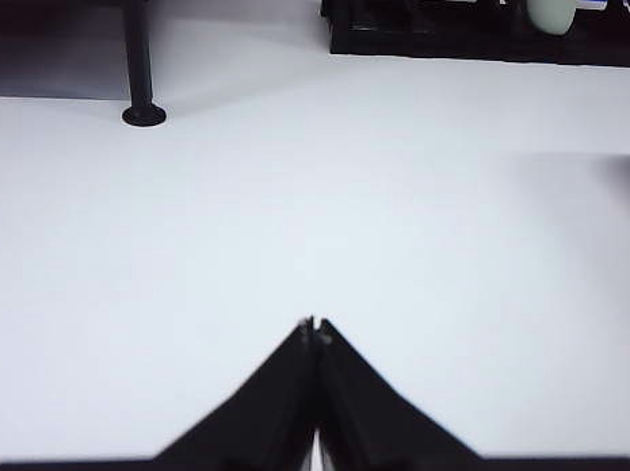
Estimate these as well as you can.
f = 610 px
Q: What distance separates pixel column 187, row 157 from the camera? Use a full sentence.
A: Pixel column 187, row 157 appears at a camera distance of 38.2 cm.
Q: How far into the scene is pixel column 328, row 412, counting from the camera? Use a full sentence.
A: The distance between the lens and pixel column 328, row 412 is 10.1 cm.
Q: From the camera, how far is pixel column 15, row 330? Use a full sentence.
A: Pixel column 15, row 330 appears at a camera distance of 26.1 cm.
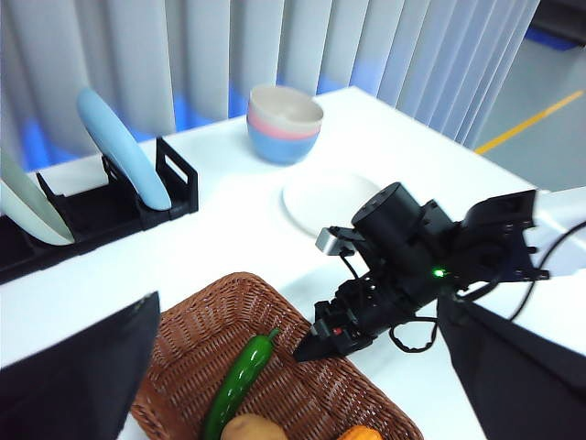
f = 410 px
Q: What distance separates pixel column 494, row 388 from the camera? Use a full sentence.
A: Pixel column 494, row 388 appears at a camera distance of 10.2 cm.
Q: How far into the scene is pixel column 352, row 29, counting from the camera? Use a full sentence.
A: The distance between the lens and pixel column 352, row 29 is 102.8 cm.
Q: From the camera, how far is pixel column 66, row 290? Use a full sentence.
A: Pixel column 66, row 290 appears at a camera distance of 54.7 cm.
